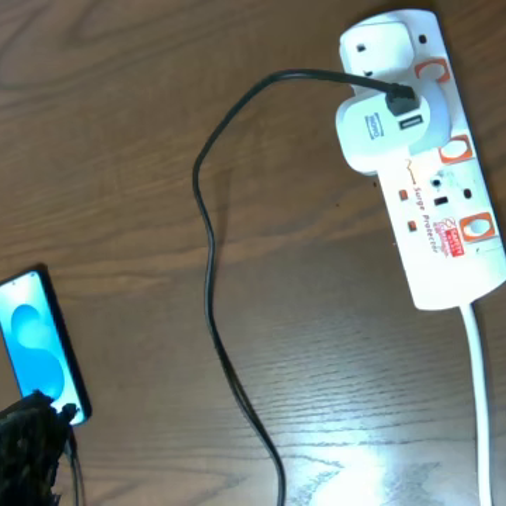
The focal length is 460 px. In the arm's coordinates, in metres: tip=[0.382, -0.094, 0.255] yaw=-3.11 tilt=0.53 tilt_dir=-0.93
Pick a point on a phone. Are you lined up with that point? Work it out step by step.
Phone: at (24, 300)
Going straight down, the gripper lands at: (381, 297)
Offset right in the image ≈ -0.348 m
Offset up in the image ≈ -0.016 m
Image right, in the arm's axes = (cos(yaw), sin(yaw)) = (cos(-3.11), sin(-3.11)) = (-1.000, -0.032)
Image up, in the arm's axes = (-sin(yaw), cos(yaw)) = (0.032, -1.000)
Move = offset right · image right + offset up · image up = -0.348 · (-1.000, -0.032) + (-0.016) · (0.032, -1.000) = (0.347, 0.027) m
New position = tip + move = (0.382, -0.094) + (0.347, 0.027) = (0.729, -0.067) m
Length of the move = √(0.347² + 0.027²) = 0.348 m
Lined up (within 0.02 m)? 0.348 ≥ 0.02, so no
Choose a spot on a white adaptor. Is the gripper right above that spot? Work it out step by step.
White adaptor: at (415, 148)
Going straight down, the gripper lands at: (381, 297)
Offset right in the image ≈ 0.024 m
Offset up in the image ≈ 0.099 m
Image right, in the arm's axes = (cos(yaw), sin(yaw)) = (cos(-3.11), sin(-3.11)) = (-1.000, -0.032)
Image up, in the arm's axes = (-sin(yaw), cos(yaw)) = (0.032, -1.000)
Move = offset right · image right + offset up · image up = 0.024 · (-1.000, -0.032) + 0.099 · (0.032, -1.000) = (-0.021, -0.100) m
New position = tip + move = (0.382, -0.094) + (-0.021, -0.100) = (0.361, -0.194) m
Length of the move = √((-0.021)² + (-0.100)²) = 0.102 m
Lined up (within 0.02 m)? 0.102 ≥ 0.02, so no
